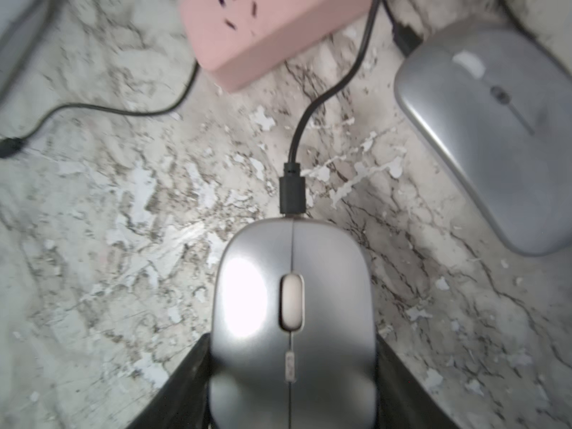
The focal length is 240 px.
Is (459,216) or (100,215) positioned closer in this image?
(459,216)

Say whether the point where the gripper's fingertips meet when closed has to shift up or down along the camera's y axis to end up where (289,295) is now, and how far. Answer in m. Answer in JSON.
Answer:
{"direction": "up", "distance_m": 0.026}

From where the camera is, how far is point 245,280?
0.078 metres

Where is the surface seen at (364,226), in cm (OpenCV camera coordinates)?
(4.4, 0.6, 13.5)

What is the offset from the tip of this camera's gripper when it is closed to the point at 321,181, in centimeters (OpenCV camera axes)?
(2.0, -6.8, 4.4)

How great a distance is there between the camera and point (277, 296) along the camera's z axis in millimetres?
77

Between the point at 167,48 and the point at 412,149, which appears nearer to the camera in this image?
the point at 412,149

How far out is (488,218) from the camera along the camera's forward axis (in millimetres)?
112

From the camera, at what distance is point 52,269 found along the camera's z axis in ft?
0.558

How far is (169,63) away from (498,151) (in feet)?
0.628

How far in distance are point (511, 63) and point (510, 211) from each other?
0.060 meters

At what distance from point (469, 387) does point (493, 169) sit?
103 millimetres

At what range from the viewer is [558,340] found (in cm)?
11.8

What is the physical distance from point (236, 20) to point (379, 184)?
0.357ft

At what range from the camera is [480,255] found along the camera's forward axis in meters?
0.125

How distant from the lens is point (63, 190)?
170mm

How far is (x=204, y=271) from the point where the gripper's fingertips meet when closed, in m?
0.077

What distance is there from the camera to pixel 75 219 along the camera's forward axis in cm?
16.8

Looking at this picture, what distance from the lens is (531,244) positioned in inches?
4.31

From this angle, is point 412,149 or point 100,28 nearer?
point 412,149

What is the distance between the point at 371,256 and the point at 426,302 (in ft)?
0.117

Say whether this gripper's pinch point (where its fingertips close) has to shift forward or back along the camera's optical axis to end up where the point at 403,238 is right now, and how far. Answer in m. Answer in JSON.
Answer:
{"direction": "forward", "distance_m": 0.036}

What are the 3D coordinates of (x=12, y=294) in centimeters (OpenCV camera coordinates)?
(-20.1, 5.5, 17.6)

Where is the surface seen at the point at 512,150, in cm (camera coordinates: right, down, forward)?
(10.0, -2.6, 10.6)

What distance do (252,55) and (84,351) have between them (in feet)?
0.684
